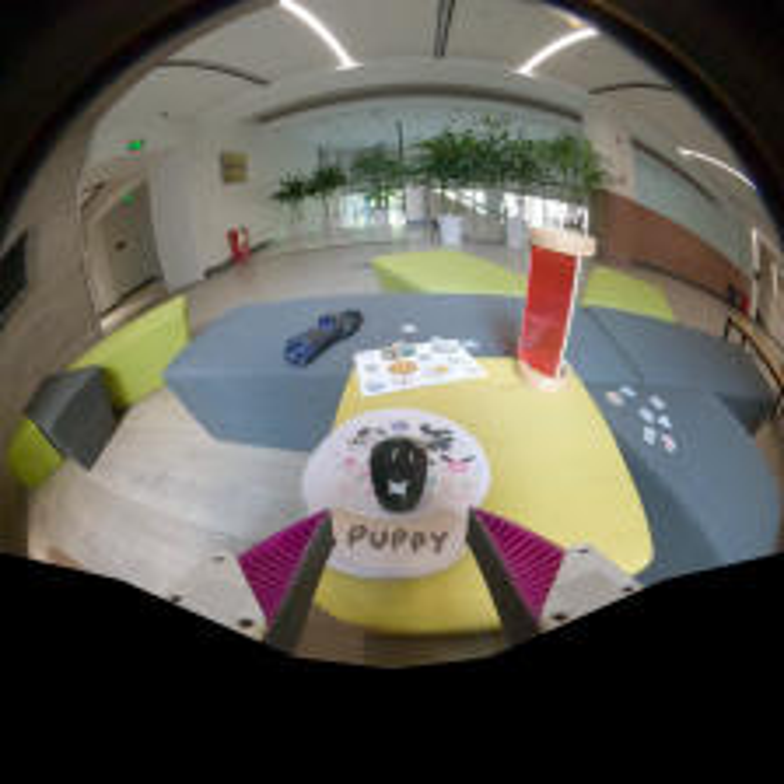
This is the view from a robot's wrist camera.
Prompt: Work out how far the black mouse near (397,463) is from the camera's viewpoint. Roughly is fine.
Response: It's roughly 31 centimetres from the lens.

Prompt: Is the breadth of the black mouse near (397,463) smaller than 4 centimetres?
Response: No

